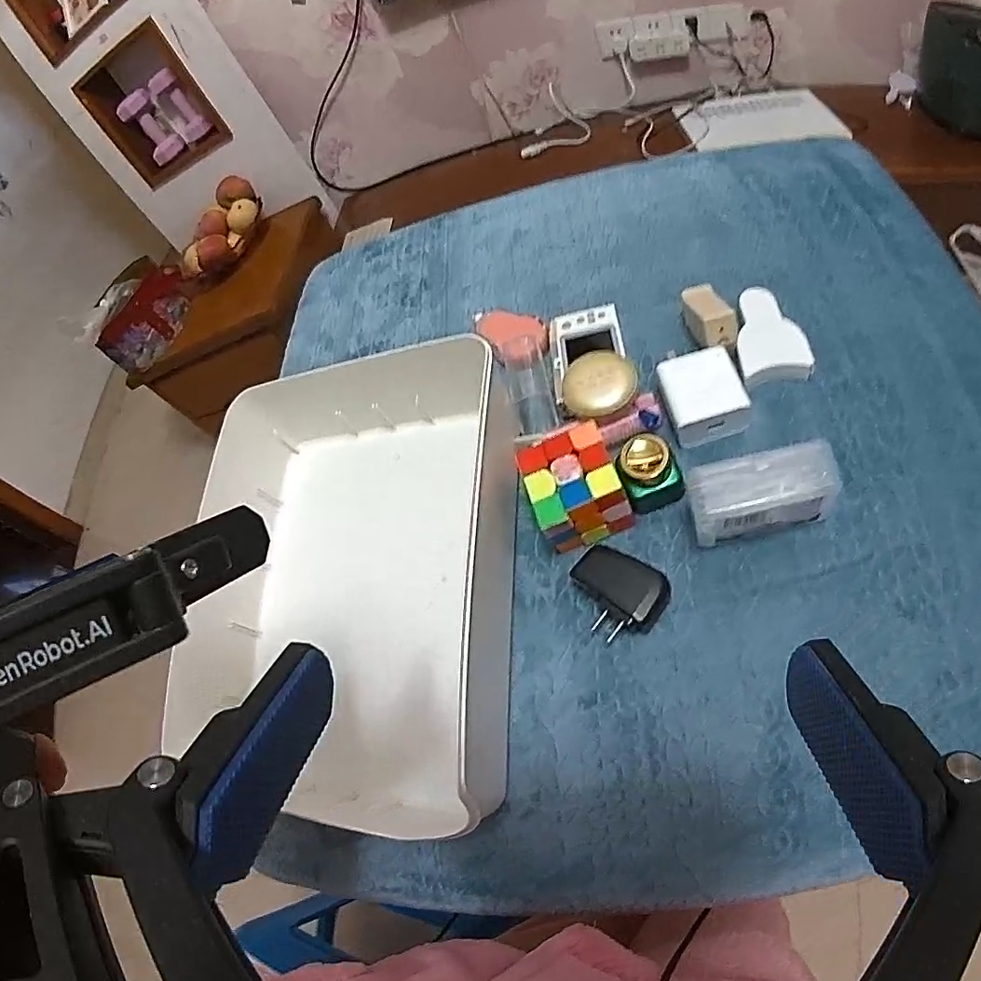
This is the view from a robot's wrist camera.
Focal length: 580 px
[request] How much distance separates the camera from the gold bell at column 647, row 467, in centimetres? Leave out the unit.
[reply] 36
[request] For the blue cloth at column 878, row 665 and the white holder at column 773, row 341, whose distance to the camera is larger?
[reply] white holder
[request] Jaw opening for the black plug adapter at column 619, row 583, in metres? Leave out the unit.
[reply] 0.05
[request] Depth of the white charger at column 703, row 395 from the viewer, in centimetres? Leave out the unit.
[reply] 38
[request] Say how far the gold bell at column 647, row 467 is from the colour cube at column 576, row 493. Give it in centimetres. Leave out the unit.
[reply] 5
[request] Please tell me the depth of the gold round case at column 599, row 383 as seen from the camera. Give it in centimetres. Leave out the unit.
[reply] 39
